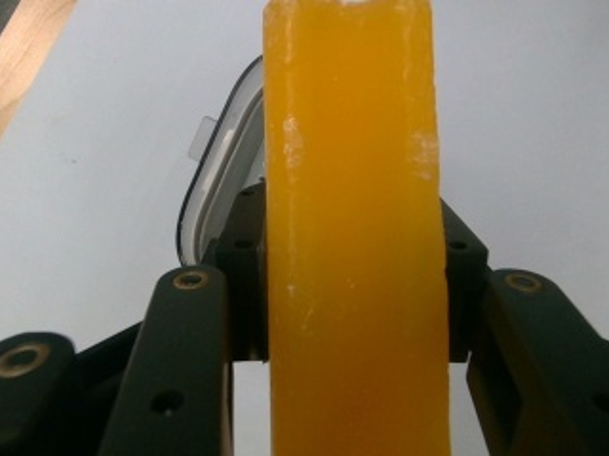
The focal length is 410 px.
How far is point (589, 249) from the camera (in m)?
0.218
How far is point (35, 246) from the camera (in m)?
0.249
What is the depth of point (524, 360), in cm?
6.0
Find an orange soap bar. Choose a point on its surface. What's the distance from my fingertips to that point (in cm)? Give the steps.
Where the fingertips would meet: pixel (324, 210), depth: about 10.8 cm
Orange soap bar: pixel (354, 228), depth: about 7.6 cm
Forward = object depth - fingertip depth = 7.6 - 10.8 = -3.2 cm
Right of the fingertips: about 0.4 cm
Down from the fingertips: about 0.5 cm
Distance = sqrt(forward^2 + right^2 + down^2) = sqrt((-3.2)^2 + 0.4^2 + 0.5^2) = 3.3 cm
